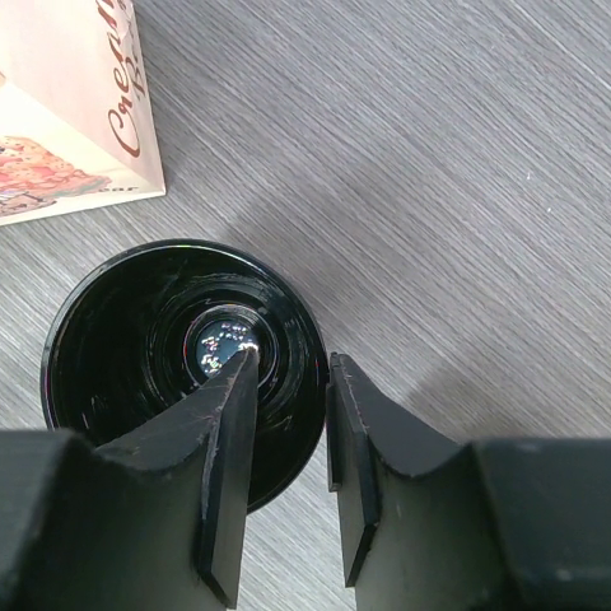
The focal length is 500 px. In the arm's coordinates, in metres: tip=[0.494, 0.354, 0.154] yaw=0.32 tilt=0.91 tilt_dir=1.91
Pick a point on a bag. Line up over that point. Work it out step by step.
Bag: pixel (23, 111)
Where the gripper would land: (301, 344)
Gap right in the image ≈ -0.087 m
Gap up in the image ≈ 0.080 m
Image right, in the arm's axes = (cos(yaw), sin(yaw)) = (cos(0.32), sin(0.32)) = (0.949, 0.315)
Image up, in the arm's axes = (-sin(yaw), cos(yaw)) = (-0.315, 0.949)
Move = gap right · image right + gap up · image up = -0.087 · (0.949, 0.315) + 0.080 · (-0.315, 0.949) = (-0.108, 0.049) m
Goal = tip + move = (0.494, 0.354) + (-0.108, 0.049) = (0.386, 0.403) m
Length of the move = √((-0.108)² + 0.049²) = 0.119 m
Lined up before the move (within 0.02 m)? 0.119 ≥ 0.02, so no
